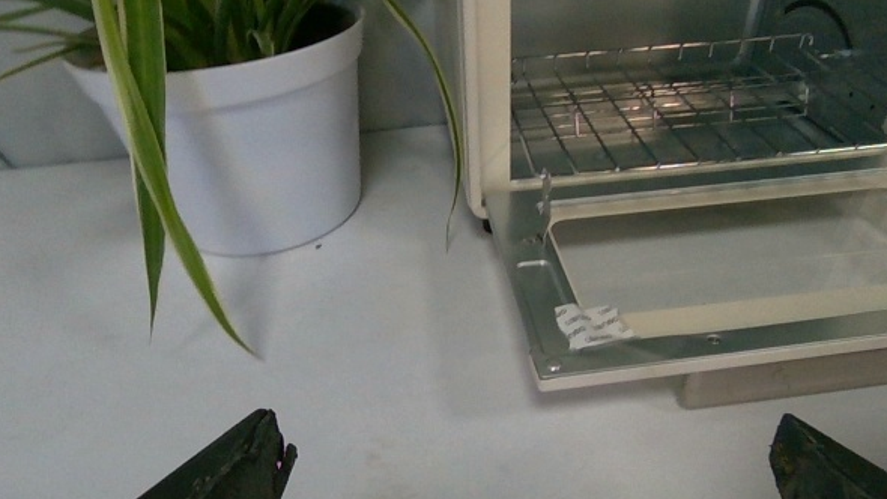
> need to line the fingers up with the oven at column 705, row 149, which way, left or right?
right
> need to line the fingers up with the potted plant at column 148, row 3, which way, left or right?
left
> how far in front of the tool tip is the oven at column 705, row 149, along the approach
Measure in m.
approx. 0.324m
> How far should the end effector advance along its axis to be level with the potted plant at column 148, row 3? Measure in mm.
approx. 233mm
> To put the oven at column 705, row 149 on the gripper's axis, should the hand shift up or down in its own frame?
down
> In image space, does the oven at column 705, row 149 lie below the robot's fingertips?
no
